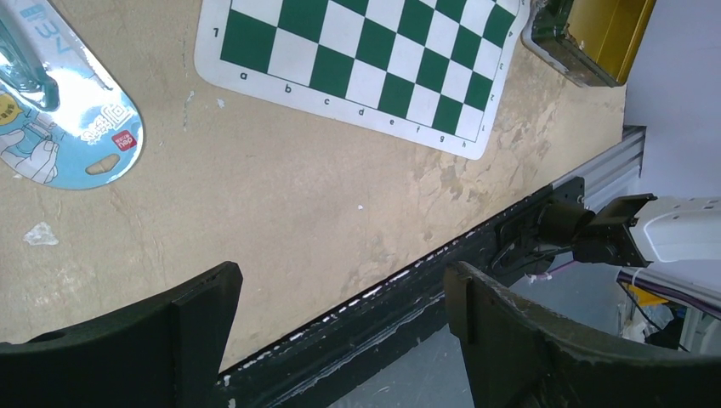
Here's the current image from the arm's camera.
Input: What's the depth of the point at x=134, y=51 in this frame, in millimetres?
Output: 247 mm
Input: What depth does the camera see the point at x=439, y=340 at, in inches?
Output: 19.5 in
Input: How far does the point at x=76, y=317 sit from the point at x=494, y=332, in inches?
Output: 12.1 in
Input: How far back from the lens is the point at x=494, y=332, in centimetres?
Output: 10.0 cm
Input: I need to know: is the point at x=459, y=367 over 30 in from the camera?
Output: No
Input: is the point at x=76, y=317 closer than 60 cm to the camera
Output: Yes
